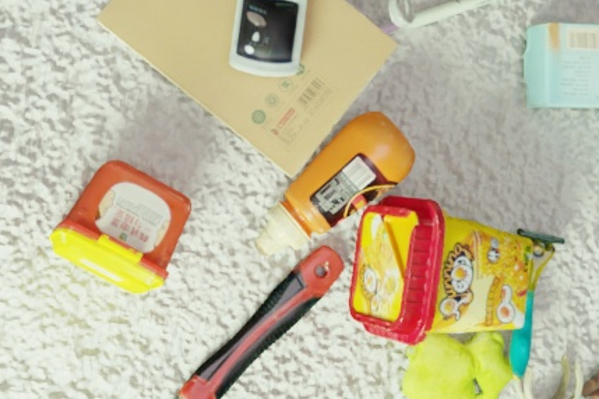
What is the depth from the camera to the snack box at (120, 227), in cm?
99.8
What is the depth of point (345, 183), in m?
1.030
